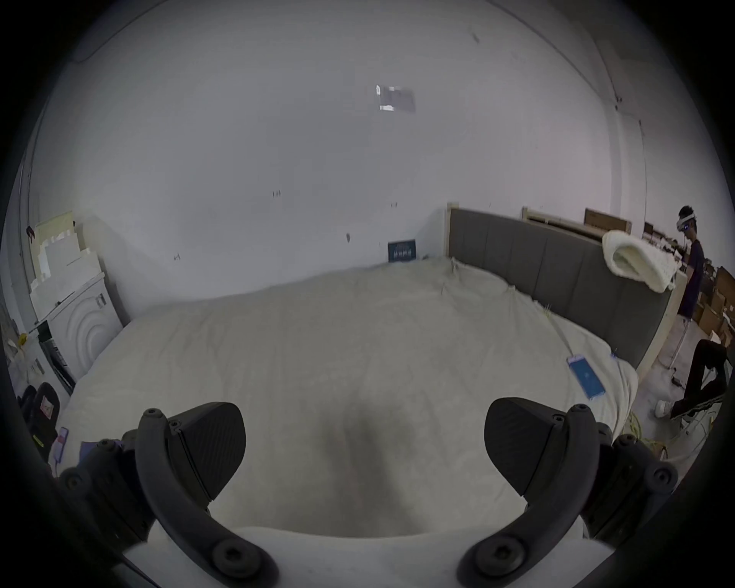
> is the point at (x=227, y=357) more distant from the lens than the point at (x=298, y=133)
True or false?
False.
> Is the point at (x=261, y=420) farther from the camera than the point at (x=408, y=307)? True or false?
False.
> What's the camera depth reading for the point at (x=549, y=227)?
In this image, the depth of the point at (x=549, y=227) is roughly 56.1 centimetres.
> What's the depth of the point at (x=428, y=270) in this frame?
Looking through the camera, the point at (x=428, y=270) is about 103.8 centimetres away.
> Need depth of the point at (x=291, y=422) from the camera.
The camera's distance to the point at (x=291, y=422) comes out to 38.3 centimetres.
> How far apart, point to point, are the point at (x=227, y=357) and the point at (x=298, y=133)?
The direct distance between the point at (x=227, y=357) and the point at (x=298, y=133) works out to 101.4 centimetres.
